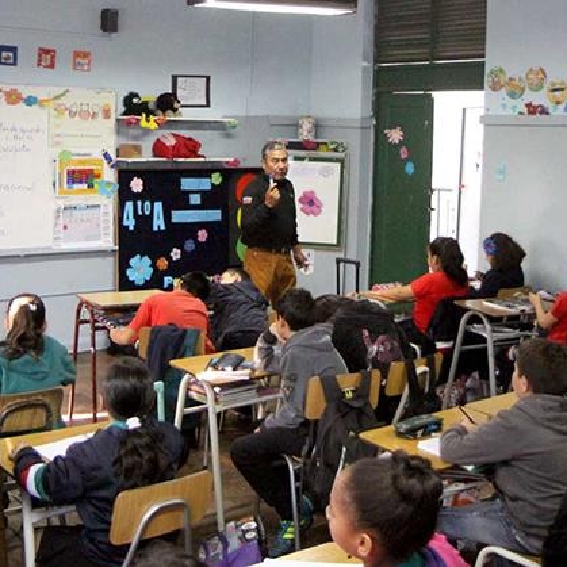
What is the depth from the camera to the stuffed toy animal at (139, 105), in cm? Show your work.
Opposite edges: (121, 111), (154, 111)
True size parallel to the image plane: about 25.8 cm
Size in the image = 154 - 121 = 33 px
Focal length: about 1000 px
Distance = focal length * true size / size in the image = 1000 * 25.8 / 33 = 781.8 cm
